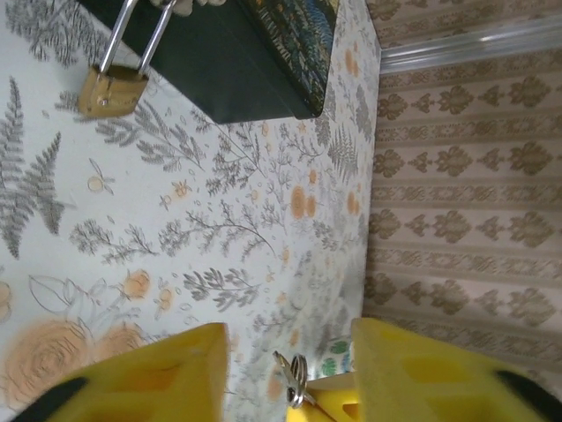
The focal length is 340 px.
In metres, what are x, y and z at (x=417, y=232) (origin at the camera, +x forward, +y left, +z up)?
(0.725, -0.290, -0.046)

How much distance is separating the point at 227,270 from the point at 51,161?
161mm

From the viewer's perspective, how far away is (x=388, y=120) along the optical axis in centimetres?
81.1

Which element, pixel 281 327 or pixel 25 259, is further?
pixel 281 327

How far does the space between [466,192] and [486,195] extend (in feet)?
0.123

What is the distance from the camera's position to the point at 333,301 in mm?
537

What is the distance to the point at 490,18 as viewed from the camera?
2.249 feet

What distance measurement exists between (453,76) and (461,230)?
0.351 m

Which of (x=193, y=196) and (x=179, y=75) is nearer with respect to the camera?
(x=179, y=75)

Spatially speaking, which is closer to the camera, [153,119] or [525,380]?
[525,380]

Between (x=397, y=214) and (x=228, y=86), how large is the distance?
2.012 feet

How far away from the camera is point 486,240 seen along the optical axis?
664 mm

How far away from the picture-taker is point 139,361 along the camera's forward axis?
7.2cm

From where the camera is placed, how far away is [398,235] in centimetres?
74.2

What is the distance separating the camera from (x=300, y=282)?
0.426 meters

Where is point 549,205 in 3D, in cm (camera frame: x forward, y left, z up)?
(63.2, -50.1, 1.1)

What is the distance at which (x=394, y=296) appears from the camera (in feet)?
2.349

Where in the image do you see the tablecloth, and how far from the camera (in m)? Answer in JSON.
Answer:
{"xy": [219, 220], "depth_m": 0.282}
